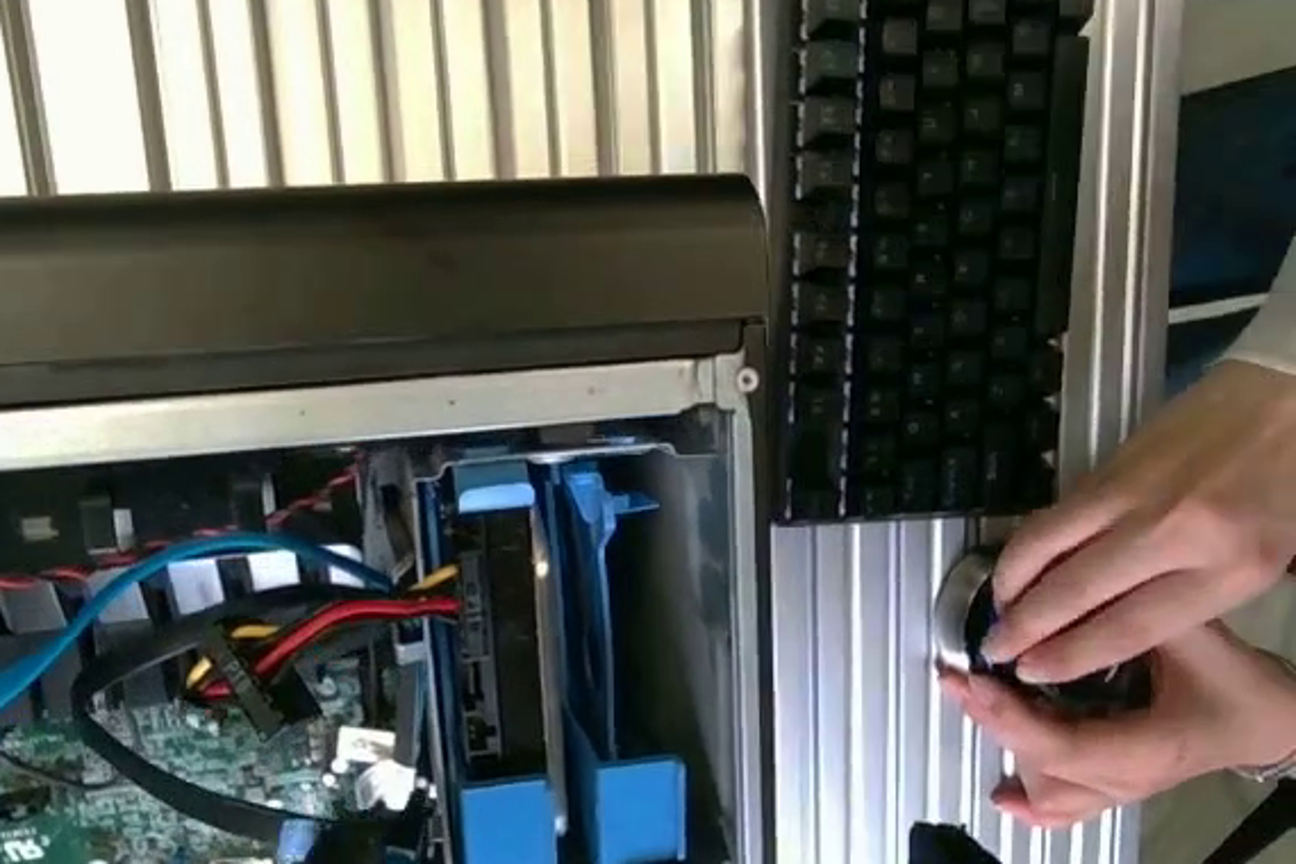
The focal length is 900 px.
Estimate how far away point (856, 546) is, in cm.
39.2
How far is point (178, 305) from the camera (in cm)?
16.2
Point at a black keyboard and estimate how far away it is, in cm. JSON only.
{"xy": [940, 53], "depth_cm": 32.9}
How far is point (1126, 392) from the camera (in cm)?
41.0
